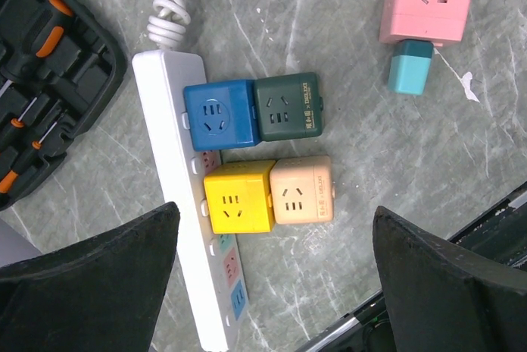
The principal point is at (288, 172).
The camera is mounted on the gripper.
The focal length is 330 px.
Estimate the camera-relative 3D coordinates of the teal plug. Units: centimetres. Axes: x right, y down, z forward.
(10.6, -10.2, 27.7)
